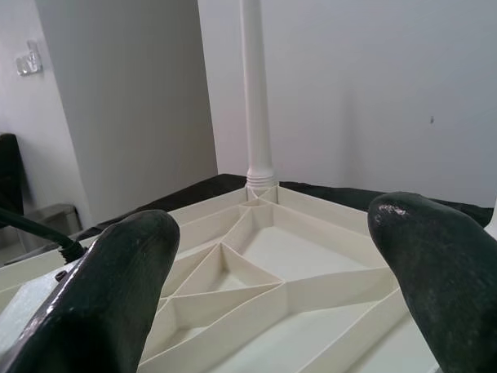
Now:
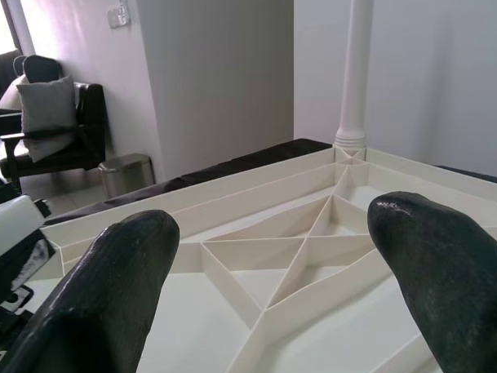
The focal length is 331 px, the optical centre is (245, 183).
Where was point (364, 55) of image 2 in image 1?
[263, 98]
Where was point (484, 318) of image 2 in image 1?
on the gripper
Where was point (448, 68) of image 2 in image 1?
[343, 105]
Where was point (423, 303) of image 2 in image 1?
on the gripper
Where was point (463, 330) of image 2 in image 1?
on the gripper
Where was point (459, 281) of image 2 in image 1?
on the gripper
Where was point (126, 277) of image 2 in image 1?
on the gripper
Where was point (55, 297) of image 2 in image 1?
on the gripper
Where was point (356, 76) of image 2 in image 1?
[258, 118]
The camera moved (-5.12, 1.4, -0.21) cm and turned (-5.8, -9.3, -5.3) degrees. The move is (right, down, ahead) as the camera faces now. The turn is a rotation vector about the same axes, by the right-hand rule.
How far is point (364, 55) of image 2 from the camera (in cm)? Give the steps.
Same point in image 1: (263, 98)
Lens distortion: small
Without the rotation = (263, 98) rotated by (5.8, 9.3, 5.3) degrees = (329, 63)
Parallax in x = 329 - 364 = -35 px
Pixels from centre = 329 - 245 = 84 px
Depth = (focal length * move right - pixels from centre * move ahead) / parallax = (331 * (-5.12) - 84 * (-0.21)) / (-35) = (-1694.72 - (-17.64)) / (-35) = -1677.08 / (-35) = 47.9 cm
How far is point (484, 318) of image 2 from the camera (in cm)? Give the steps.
Same point in image 1: it moves with the camera, so can't triangulate
Estimated depth ≈ 5.8 cm
